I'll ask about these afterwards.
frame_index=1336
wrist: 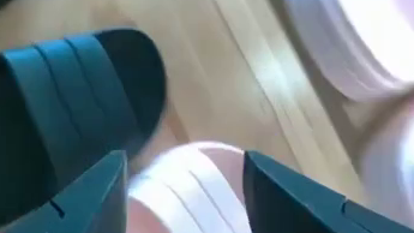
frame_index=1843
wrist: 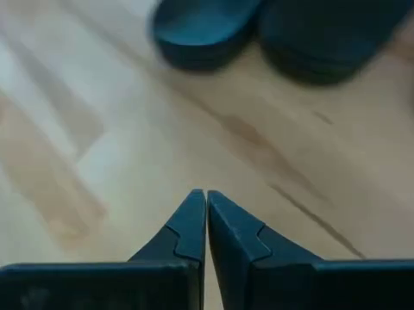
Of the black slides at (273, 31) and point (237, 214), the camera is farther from the black slides at (273, 31).
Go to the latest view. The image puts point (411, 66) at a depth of nineteen centimetres.
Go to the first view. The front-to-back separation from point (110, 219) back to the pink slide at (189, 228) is seventeen centimetres.
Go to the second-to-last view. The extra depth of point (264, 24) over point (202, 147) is eleven centimetres.
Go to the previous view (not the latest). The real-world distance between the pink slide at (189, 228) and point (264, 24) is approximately twenty-four centimetres.
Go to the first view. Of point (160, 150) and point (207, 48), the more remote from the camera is point (207, 48).
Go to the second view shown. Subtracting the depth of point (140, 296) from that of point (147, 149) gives seventeen centimetres.
